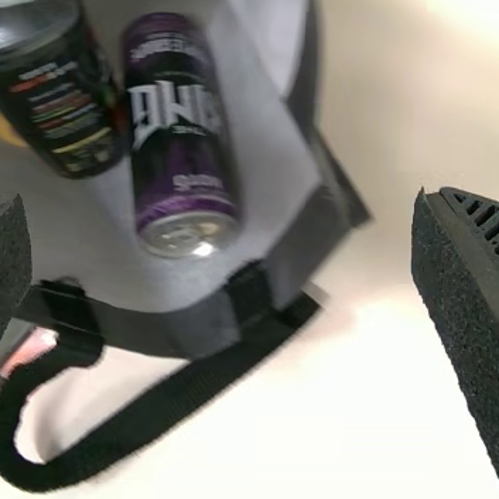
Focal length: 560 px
Question: Compute the depth of the purple energy-drink can at <185, 212> in camera coordinates. (in centimetres) Just the number.
Answer: 28.1

Question: Looking at the picture, what's the actual width of the purple energy-drink can at <185, 212>, in centimetres? Just the number.
Answer: 5.4

